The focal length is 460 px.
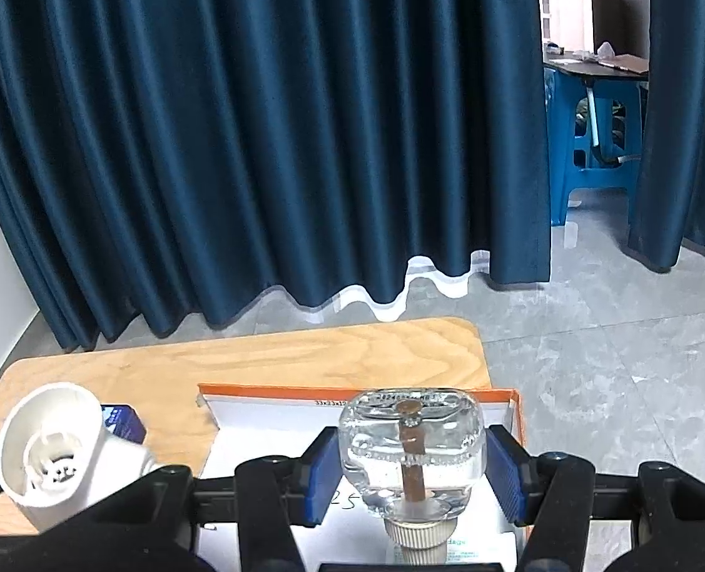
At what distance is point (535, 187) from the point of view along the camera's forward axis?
876 millimetres

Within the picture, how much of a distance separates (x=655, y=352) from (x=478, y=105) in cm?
61.0

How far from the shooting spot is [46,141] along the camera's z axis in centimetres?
86.0

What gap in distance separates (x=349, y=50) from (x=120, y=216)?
597 millimetres

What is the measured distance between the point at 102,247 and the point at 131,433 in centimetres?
88.1

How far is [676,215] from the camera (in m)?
0.90

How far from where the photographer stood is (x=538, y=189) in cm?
87.8

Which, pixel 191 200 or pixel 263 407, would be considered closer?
pixel 263 407

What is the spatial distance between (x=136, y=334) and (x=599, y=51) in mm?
1563

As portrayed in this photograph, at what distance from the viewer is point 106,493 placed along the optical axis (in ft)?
0.40

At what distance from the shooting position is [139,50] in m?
0.74

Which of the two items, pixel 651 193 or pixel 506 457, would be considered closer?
pixel 506 457

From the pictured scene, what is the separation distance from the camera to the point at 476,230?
1024 mm

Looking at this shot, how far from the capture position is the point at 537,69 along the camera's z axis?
750 millimetres

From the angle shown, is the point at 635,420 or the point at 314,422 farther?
the point at 635,420

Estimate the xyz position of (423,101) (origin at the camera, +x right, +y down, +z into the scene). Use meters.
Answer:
(0.132, -0.371, 0.875)

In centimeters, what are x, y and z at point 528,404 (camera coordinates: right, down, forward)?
(30.7, 20.6, 75.7)

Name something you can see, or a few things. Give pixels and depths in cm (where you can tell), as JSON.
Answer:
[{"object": "box tray", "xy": [258, 437], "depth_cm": 32.3}, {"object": "clear glass bottle", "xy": [411, 449]}]
